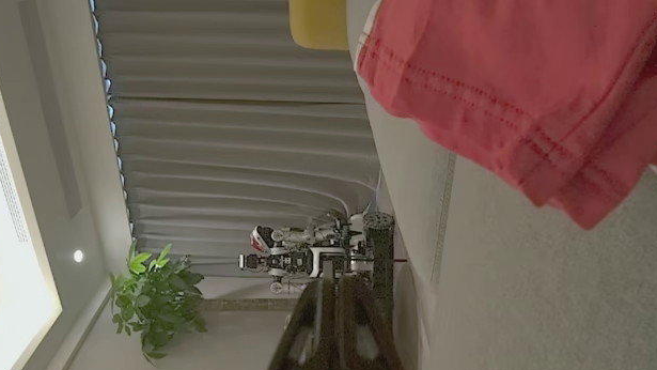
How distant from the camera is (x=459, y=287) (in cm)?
43.7

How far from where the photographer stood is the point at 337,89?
11.804 ft

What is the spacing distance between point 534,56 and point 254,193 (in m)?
3.849

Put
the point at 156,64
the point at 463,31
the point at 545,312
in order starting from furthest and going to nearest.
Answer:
the point at 156,64
the point at 545,312
the point at 463,31

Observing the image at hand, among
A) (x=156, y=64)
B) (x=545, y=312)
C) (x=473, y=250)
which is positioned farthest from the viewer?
(x=156, y=64)

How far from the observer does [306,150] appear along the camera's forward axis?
380.7cm

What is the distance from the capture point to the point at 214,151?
381.6 centimetres

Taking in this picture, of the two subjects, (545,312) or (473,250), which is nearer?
(545,312)

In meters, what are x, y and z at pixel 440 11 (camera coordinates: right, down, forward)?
(0.040, -0.061, 0.189)

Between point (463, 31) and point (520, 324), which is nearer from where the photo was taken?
point (463, 31)

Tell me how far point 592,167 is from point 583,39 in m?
0.040

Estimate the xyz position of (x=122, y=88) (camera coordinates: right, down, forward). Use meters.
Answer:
(-1.397, -0.653, 3.588)

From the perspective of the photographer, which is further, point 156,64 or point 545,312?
point 156,64

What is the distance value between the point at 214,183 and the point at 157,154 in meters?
0.452

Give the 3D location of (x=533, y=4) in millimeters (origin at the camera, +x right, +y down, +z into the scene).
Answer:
(61, -53, 157)

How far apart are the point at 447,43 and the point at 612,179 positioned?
0.072 metres

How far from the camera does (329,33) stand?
104.68 inches

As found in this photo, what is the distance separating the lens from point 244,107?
3.670 m

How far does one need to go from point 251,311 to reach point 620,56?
12.557ft

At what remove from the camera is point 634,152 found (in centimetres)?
15.6

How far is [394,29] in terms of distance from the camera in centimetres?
22.2

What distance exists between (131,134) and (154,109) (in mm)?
250

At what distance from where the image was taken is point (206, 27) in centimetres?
342.6
